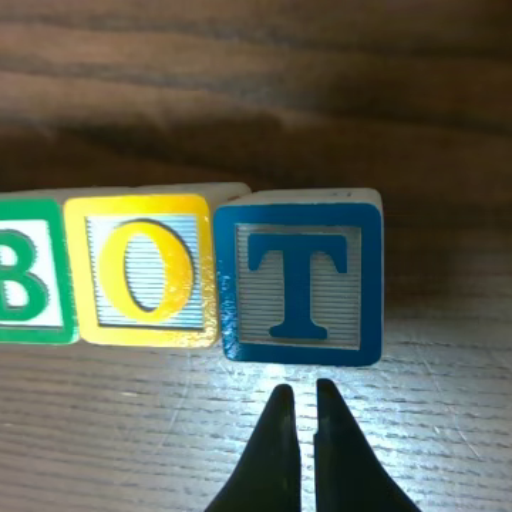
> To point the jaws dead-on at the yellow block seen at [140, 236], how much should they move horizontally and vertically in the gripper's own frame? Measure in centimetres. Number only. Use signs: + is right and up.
[-2.8, 3.8]
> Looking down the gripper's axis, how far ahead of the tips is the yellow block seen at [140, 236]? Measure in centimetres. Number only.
0.8
